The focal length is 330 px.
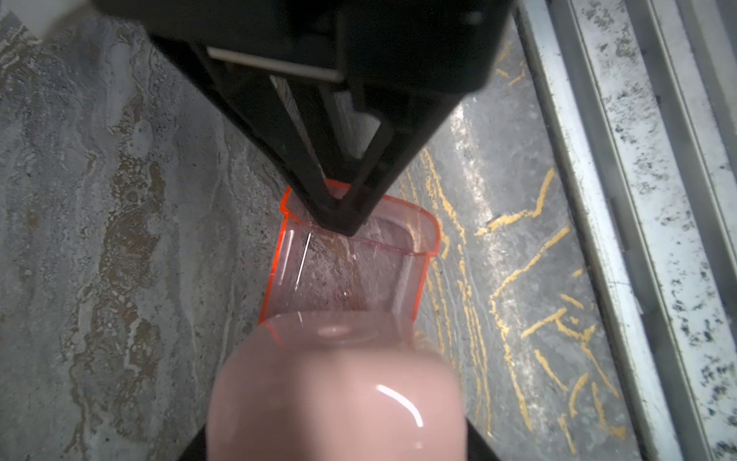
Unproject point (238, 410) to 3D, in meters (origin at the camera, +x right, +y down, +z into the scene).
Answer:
(-0.023, 0.030, 0.056)

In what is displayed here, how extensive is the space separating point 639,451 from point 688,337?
0.046 metres

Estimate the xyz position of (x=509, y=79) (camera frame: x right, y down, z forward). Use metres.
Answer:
(0.059, -0.060, 0.147)

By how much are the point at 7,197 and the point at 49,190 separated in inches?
0.85

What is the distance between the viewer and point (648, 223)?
14.3 cm

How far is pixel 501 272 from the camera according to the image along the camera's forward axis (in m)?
0.141

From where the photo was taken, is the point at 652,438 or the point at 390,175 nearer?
the point at 390,175

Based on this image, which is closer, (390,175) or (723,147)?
(390,175)

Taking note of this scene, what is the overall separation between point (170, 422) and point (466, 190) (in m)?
0.159

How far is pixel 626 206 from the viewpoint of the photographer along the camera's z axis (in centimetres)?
14.3

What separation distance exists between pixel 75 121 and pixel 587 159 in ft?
0.753

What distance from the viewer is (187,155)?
143 millimetres

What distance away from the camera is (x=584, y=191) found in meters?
0.144

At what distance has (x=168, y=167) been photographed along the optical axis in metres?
0.143

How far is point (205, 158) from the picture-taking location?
143 mm

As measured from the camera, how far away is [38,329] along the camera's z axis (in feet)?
0.452

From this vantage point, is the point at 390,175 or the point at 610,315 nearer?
the point at 390,175

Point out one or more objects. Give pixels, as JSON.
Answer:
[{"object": "clear red tray", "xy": [346, 267]}]
